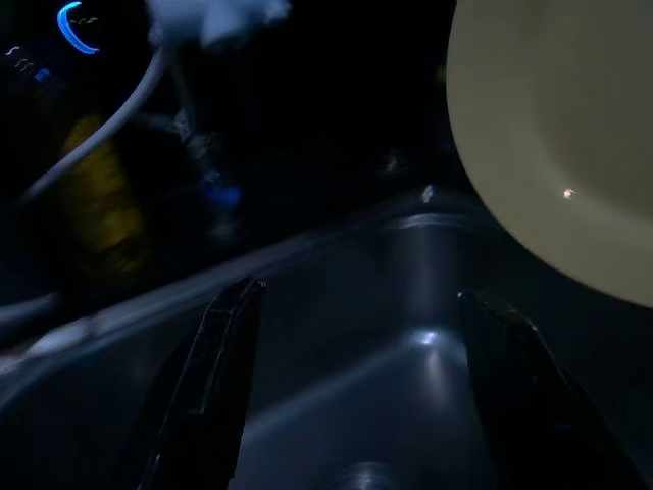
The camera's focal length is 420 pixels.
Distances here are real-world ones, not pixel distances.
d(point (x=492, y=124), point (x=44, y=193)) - 402 millimeters
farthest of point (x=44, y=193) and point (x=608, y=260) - point (x=44, y=193)
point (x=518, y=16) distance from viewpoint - 195 millimeters
